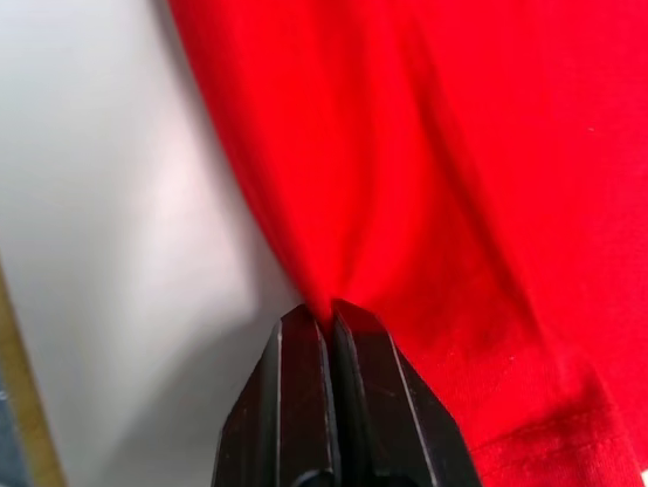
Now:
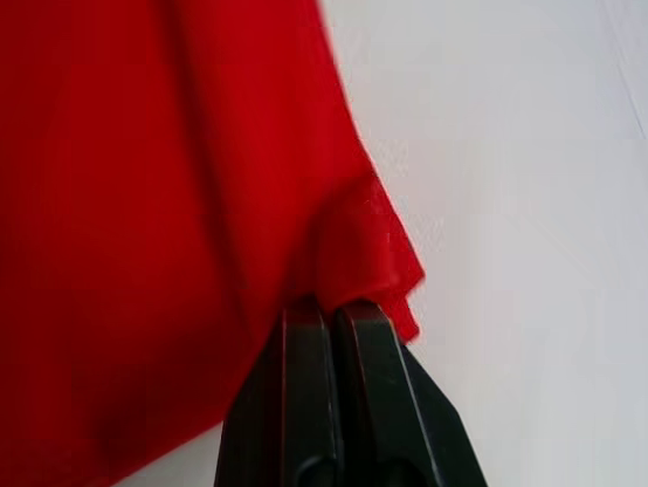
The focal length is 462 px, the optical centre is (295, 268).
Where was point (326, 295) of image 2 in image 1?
on the gripper
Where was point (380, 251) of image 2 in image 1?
moved
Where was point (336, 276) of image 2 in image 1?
moved
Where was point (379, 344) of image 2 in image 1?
on the gripper
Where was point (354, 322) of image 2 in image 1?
on the gripper
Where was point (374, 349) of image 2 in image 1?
on the gripper
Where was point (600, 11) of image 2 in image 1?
out of view
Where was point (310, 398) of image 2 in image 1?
on the gripper
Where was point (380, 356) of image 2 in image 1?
on the gripper
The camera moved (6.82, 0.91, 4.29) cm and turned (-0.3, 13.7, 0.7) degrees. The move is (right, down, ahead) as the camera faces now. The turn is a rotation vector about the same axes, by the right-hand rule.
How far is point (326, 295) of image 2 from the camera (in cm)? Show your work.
Match in image 1: it moves with the camera, so can't triangulate
Depth by eye ≈ 8.2 cm
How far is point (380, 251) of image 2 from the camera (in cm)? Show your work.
Match in image 1: it moved, so can't triangulate
Depth by eye ≈ 8.7 cm
